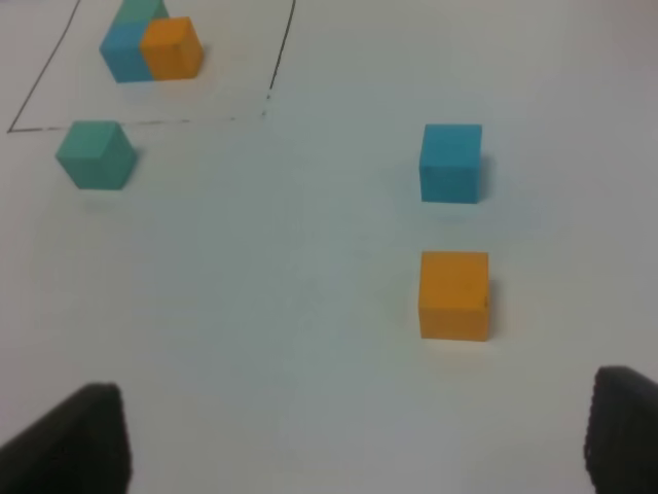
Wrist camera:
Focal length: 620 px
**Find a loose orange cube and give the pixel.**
(452, 294)

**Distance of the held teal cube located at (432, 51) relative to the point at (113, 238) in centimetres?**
Not found

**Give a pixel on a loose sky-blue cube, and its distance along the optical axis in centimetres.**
(451, 164), 40.7 cm

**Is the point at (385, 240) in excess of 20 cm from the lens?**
Yes

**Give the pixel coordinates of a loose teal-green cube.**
(96, 154)

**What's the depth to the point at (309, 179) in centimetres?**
About 46.6 cm

